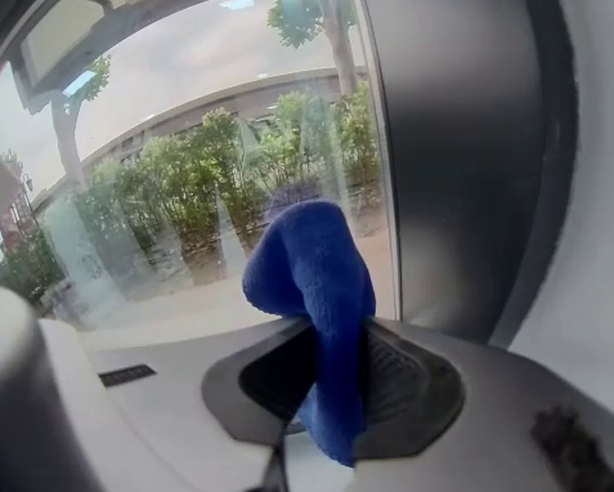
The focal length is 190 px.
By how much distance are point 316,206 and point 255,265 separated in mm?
50

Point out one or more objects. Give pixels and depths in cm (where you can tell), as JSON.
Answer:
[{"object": "glass", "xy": [183, 210]}, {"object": "cloth", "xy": [310, 274], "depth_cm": 9.8}]

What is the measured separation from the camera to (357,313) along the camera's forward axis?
93 mm

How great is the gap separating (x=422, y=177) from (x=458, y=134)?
42mm

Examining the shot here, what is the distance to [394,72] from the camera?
90 millimetres

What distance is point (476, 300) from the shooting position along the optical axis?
9.9 centimetres

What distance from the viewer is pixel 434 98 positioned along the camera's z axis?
0.244 feet

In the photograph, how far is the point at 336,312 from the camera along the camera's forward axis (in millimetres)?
92

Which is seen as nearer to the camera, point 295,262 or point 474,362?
point 474,362

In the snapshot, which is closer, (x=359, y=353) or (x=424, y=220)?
(x=359, y=353)

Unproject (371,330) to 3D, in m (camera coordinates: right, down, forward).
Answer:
(0.029, 0.040, 0.086)

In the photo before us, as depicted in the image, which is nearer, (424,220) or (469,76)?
(469,76)

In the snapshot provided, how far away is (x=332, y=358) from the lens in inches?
3.65

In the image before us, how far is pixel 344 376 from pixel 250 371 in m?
0.052

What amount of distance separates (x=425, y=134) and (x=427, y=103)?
1.9cm

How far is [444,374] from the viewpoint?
49 mm

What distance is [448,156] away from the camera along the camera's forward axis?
8.4 centimetres

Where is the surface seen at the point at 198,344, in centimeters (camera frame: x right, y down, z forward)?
(-4.7, 4.3, 7.7)
